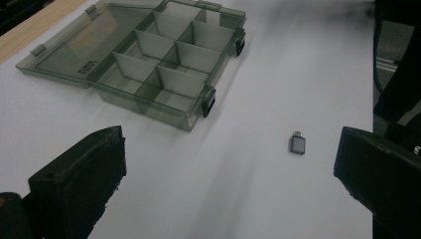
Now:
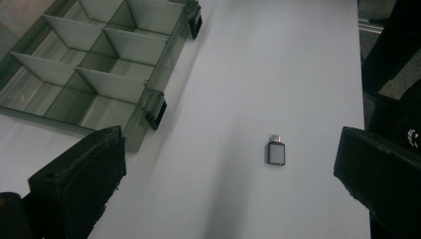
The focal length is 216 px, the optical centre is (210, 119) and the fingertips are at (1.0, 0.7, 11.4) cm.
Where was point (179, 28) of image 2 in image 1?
[229, 46]
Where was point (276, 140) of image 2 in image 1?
[299, 134]
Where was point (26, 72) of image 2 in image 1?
[116, 67]
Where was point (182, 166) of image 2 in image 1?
[223, 146]
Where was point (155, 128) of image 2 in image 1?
[205, 116]
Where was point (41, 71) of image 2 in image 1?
[125, 67]
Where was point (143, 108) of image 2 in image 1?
[201, 97]
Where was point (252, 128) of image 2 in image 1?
[280, 125]
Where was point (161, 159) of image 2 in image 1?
[207, 139]
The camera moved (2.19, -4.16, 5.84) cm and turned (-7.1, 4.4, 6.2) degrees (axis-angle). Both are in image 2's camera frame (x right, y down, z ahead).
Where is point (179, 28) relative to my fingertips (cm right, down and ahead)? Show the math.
In image 1: (229, 46)
Lens distortion: small
Corrected for the turn = (229, 46) rotated by (7.1, -4.4, -6.2) degrees = (203, 14)
Parallax in x = 203 - 179 = 24 px
Pixels from centre = 203 - 210 = -7 px
Depth = (focal length * move right - pixels from centre * move ahead) / parallax = (216 * 2.19 - (-7) * 5.84) / 24 = (473.04 - (-40.88)) / 24 = 513.92 / 24 = 21.4 cm
Right of the camera = (x - centre x) * depth / focal length = (179 - 210) * 21.4 / 216 = -3.1 cm
Down from the camera = (y - centre y) * depth / focal length = (28 - 119) * 21.4 / 216 = -9.0 cm
Offset = (right, down, depth) - fingertips = (-3.1, -9.0, 21.4) - (1.0, 0.7, 11.4) = (-4.1, -9.7, 10.0) cm
Is that point where the fingertips would close? no
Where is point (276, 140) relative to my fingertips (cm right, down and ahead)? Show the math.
In image 1: (299, 134)
Lens distortion: small
Corrected for the turn = (299, 134) rotated by (7.1, -4.4, -6.2) degrees = (280, 99)
Parallax in y = 99 - 140 = -41 px
Pixels from centre = 99 - 119 = -20 px
Depth = (focal length * move down - pixels from centre * move ahead) / parallax = (216 * (-4.16) - (-20) * 5.84) / (-41) = (-898.56 - (-116.8)) / (-41) = -781.76 / (-41) = 19.1 cm
Right of the camera = (x - centre x) * depth / focal length = (276 - 210) * 19.1 / 216 = 5.8 cm
Down from the camera = (y - centre y) * depth / focal length = (140 - 119) * 19.1 / 216 = 1.9 cm
Offset = (right, down, depth) - fingertips = (5.8, 1.9, 19.1) - (1.0, 0.7, 11.4) = (4.8, 1.2, 7.7) cm
Is that point where the fingertips would close? no
